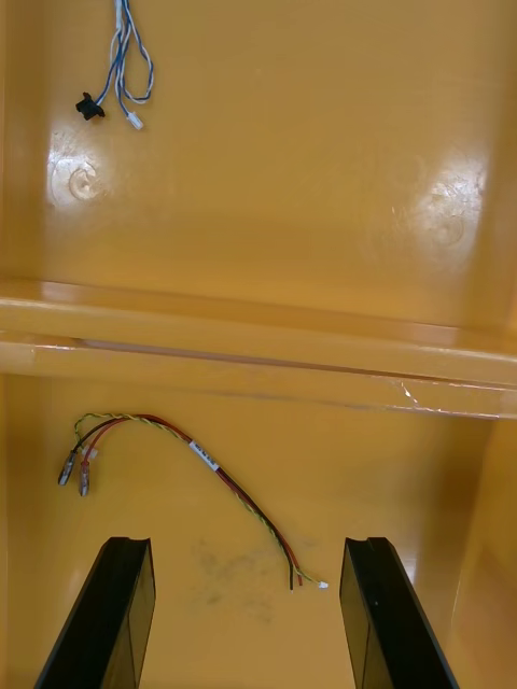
Need to know the nearer one: the spot at pixel [238, 326] or the spot at pixel [402, 97]. -> spot at pixel [238, 326]
Give me the range from the camera to the spot at pixel [89, 236]. (in m) Number only. -> 0.240
Please determine how far apart the spot at pixel [476, 148] and the spot at pixel [276, 220] are. (in m) Number only. -> 0.120
Work out how far the spot at pixel [476, 148] is from the camera's viewpoint. (in m) Number only. -> 0.237
I'm wondering how far the spot at pixel [419, 187] is from the spot at pixel [402, 97]. (in m) Number only. -> 0.049
Is the separation between the spot at pixel [276, 220] and the camera under 0.6 meters? Answer yes or no. -> yes
